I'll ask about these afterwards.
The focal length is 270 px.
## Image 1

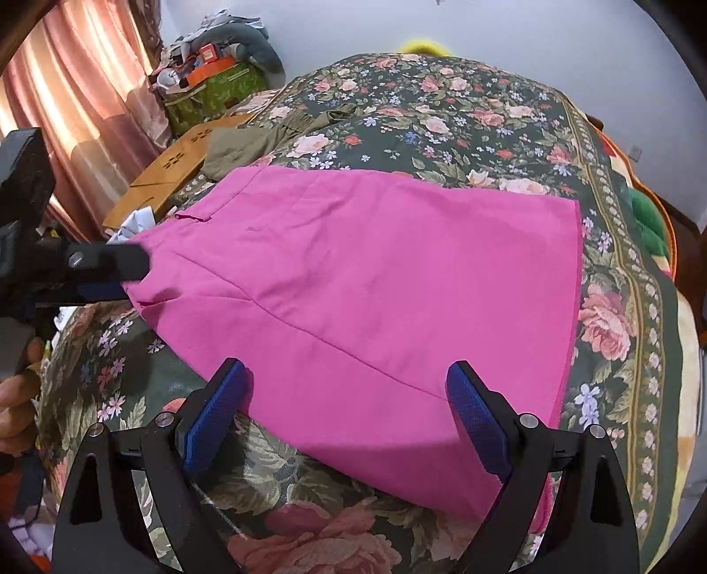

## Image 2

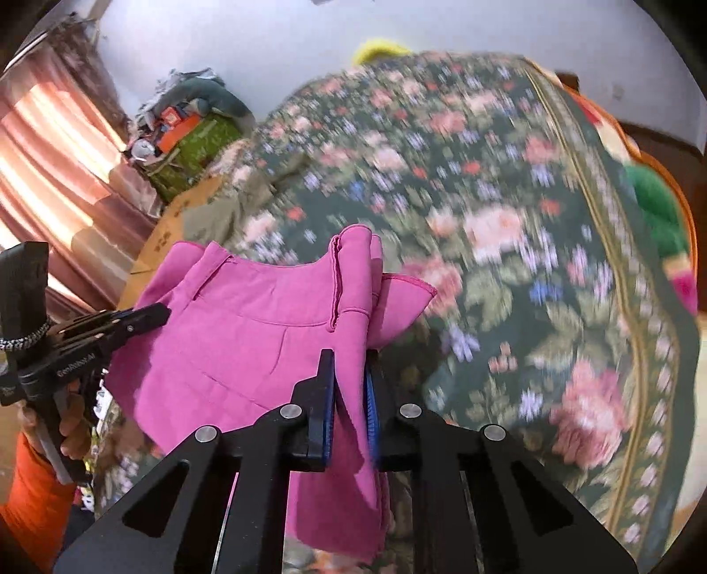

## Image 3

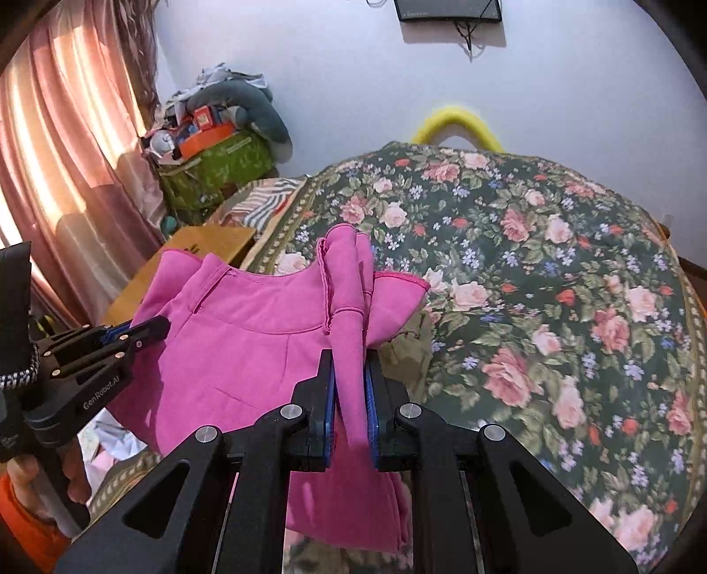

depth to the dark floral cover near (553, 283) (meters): 0.273
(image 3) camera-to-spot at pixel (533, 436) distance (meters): 0.148
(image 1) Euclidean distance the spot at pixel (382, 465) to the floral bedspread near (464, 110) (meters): 0.503
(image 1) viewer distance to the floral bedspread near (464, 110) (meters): 0.358
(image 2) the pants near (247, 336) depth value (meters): 0.163
